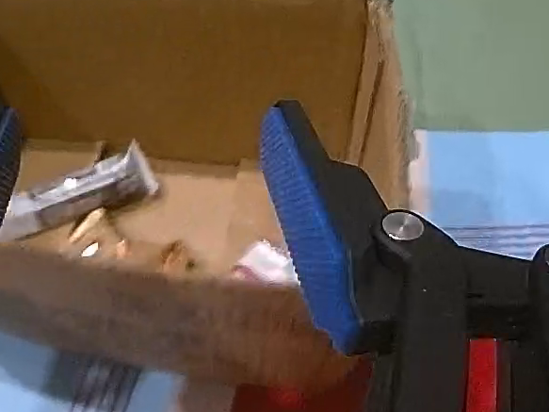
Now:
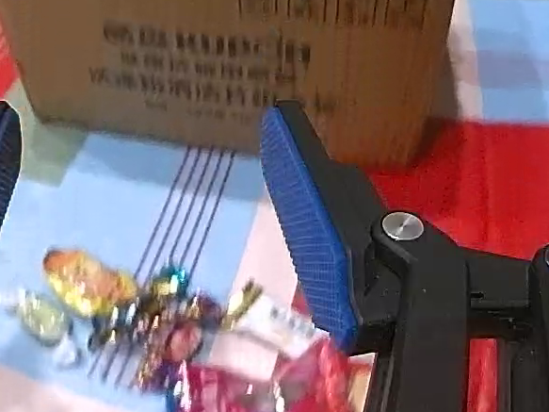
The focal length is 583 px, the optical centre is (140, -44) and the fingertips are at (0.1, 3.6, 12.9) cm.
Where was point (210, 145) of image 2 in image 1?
[114, 359]
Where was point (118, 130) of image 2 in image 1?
[17, 331]
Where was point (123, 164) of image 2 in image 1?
[23, 371]
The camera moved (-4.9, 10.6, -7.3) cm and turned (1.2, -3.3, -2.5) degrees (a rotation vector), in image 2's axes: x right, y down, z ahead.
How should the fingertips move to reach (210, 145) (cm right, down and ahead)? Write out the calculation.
Match in image 1: (114, 359)
Lens distortion: too large to triangulate
Depth: about 31.7 cm
Right of the camera: about 4.0 cm
Down from the camera: about 10.7 cm
Offset = (right, down, depth) - fingertips = (4.0, 10.7, 31.7) - (0.1, 3.6, 12.9) = (3.9, 7.1, 18.8) cm
Between the fingers? no
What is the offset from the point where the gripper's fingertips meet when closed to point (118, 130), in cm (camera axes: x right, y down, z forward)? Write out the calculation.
Match in image 1: (17, 331)
Lens distortion: too large to triangulate
Depth: about 33.6 cm
Right of the camera: about -1.3 cm
Down from the camera: about 10.4 cm
Offset = (right, down, depth) - fingertips = (-1.3, 10.4, 33.6) - (0.1, 3.6, 12.9) = (-1.4, 6.8, 20.7) cm
Between the fingers? no
